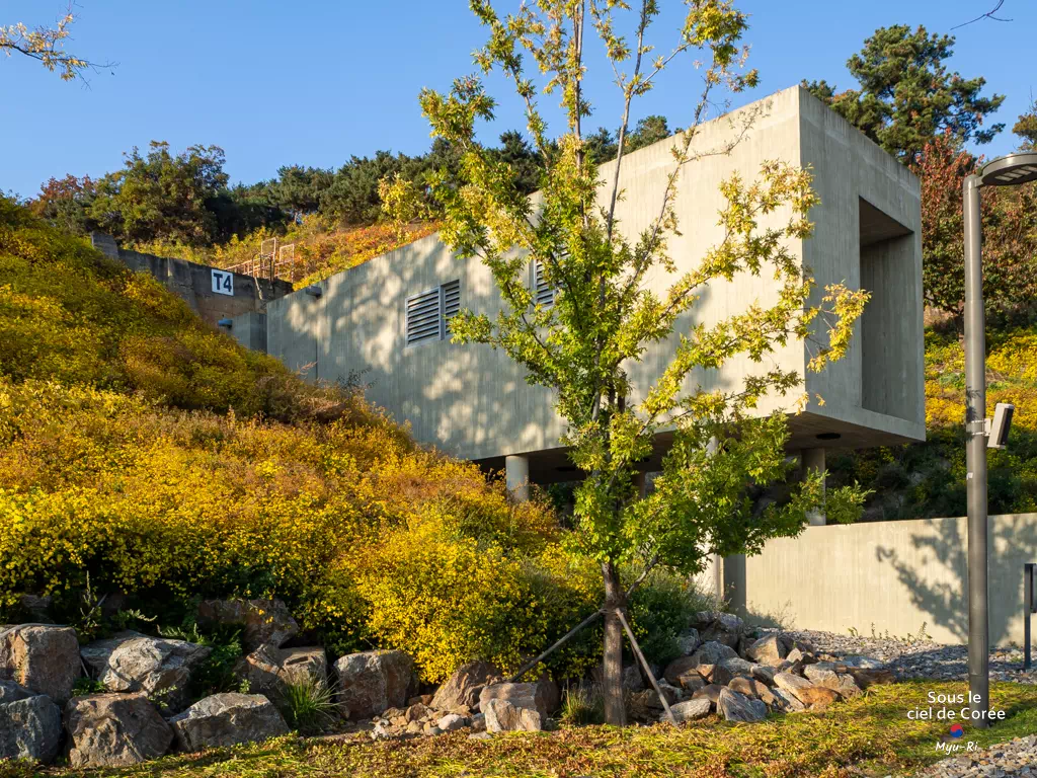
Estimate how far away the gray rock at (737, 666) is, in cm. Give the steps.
Endpoints: (724, 668), (755, 663)
Real size ≈ 30.1 cm
Apparent size = √((755 - 724)² + (668 - 663)²) = 31 px
Focal length ≈ 910 px
Depth = focal length × real size / apparent size = 910 × 30.1 / 31 = 883.6 cm
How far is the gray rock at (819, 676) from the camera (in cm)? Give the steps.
Endpoints: (803, 670), (839, 679)
Real size ≈ 35.1 cm
Apparent size = √((839 - 803)² + (679 - 670)²) = 37 px
Depth = focal length × real size / apparent size = 910 × 35.1 / 37 = 863.3 cm
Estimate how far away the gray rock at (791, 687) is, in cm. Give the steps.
Endpoints: (773, 678), (807, 700)
Real size ≈ 37.0 cm
Apparent size = √((807 - 773)² + (700 - 678)²) = 40 px
Depth = focal length × real size / apparent size = 910 × 37.0 / 40 = 841.8 cm
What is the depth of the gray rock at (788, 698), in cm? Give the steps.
Endpoints: (772, 687), (803, 711)
Real size ≈ 34.4 cm
Apparent size = √((803 - 772)² + (711 - 687)²) = 39 px
Depth = focal length × real size / apparent size = 910 × 34.4 / 39 = 802.7 cm
